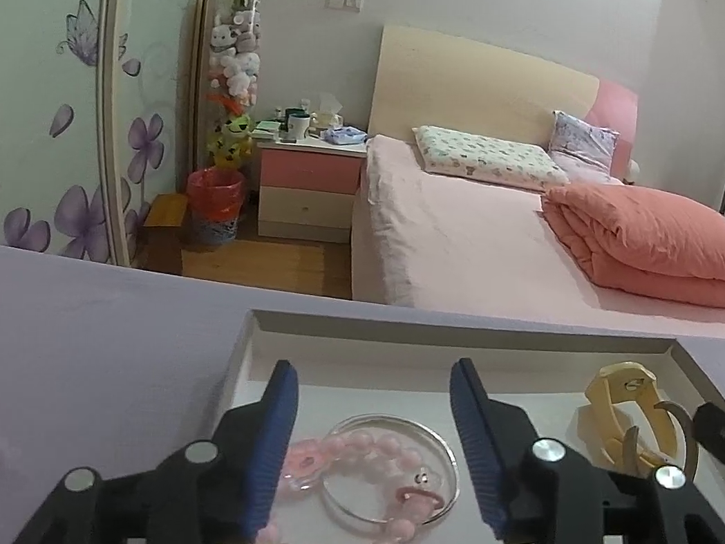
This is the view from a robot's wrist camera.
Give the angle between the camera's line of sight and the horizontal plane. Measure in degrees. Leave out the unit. 30
